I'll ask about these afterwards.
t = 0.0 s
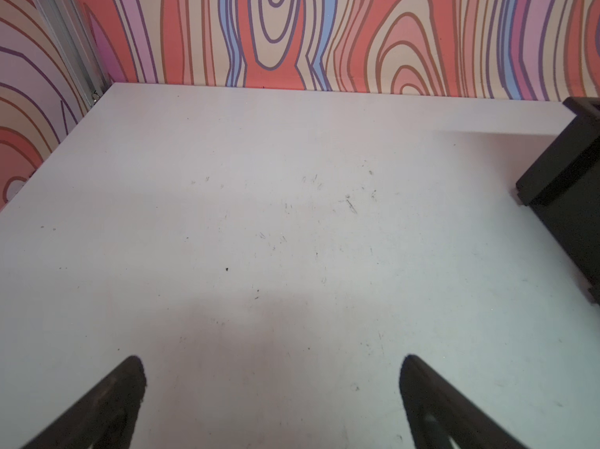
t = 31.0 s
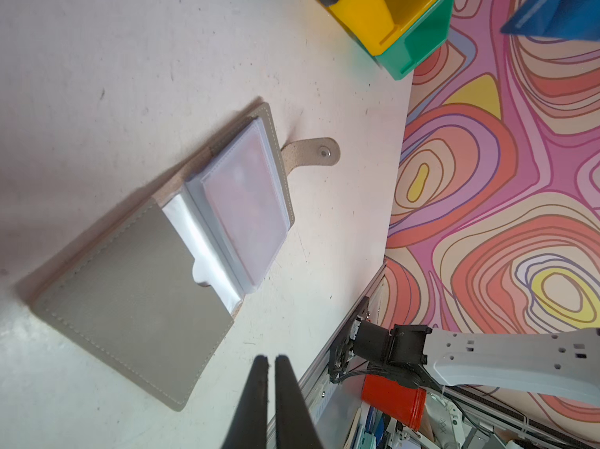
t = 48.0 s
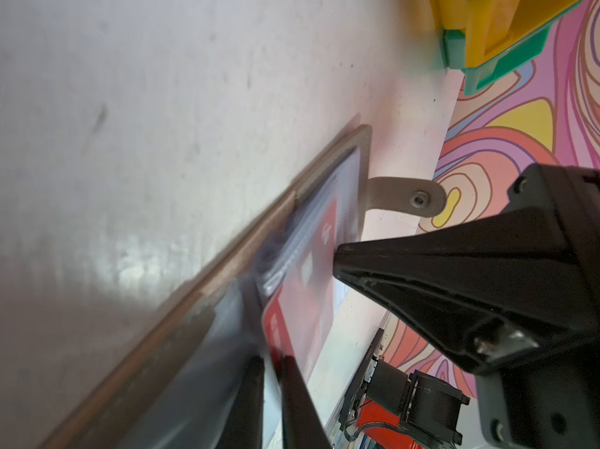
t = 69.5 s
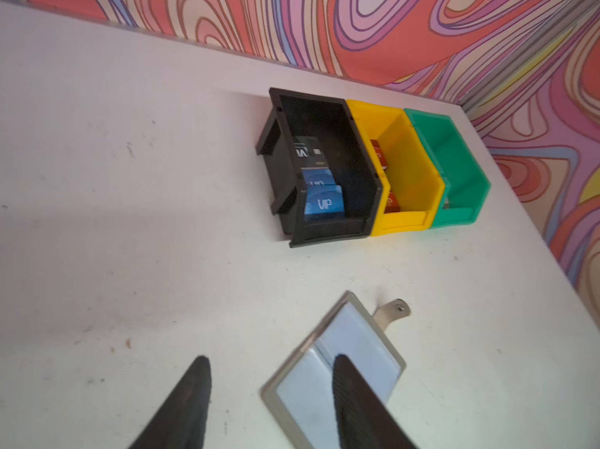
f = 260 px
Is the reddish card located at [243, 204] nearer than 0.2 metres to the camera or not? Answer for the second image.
Yes

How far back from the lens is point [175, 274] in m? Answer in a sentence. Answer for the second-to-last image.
Its depth is about 0.056 metres.

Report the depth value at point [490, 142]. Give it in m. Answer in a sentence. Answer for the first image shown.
I'd estimate 0.333 metres.

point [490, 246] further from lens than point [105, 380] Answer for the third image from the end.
Yes

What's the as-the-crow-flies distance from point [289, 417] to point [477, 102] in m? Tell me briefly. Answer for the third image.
Around 0.721 metres.

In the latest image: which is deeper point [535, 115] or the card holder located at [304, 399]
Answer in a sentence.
The more distant is point [535, 115].

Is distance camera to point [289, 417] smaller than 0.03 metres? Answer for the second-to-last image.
No

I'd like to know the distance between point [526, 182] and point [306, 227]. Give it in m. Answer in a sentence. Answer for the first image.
I'd say 0.210 metres.

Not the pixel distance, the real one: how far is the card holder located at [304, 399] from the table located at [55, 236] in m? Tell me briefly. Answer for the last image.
Somewhere around 0.281 metres.

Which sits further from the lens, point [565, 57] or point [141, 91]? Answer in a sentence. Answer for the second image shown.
Point [565, 57] is the more distant one.

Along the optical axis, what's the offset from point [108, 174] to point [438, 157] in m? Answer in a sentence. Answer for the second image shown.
It's 0.584 metres deeper.

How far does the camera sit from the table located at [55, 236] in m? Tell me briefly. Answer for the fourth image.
About 0.223 metres from the camera.

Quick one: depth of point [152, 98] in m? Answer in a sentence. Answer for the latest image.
The depth is 0.334 metres.

